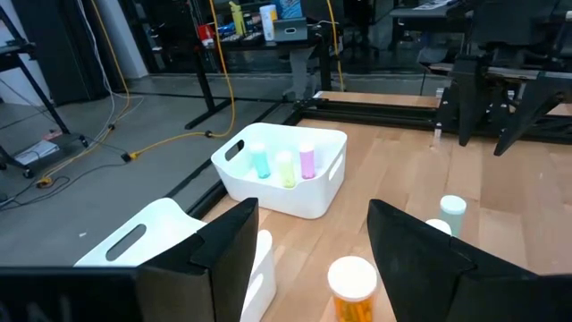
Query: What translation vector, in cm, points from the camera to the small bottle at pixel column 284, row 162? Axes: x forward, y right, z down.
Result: (47.7, -0.7, -0.3)
